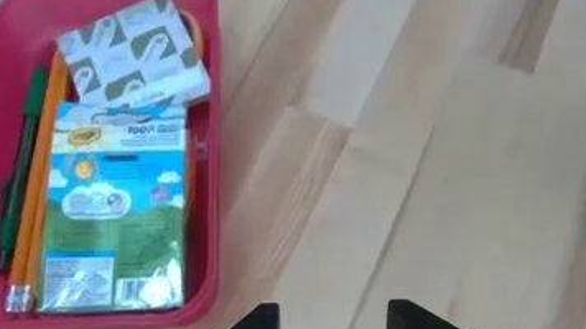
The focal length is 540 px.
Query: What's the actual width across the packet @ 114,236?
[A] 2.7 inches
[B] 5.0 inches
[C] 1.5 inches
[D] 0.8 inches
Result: A
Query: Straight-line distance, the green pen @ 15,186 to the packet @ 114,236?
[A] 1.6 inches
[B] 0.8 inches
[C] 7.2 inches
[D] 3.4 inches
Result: D
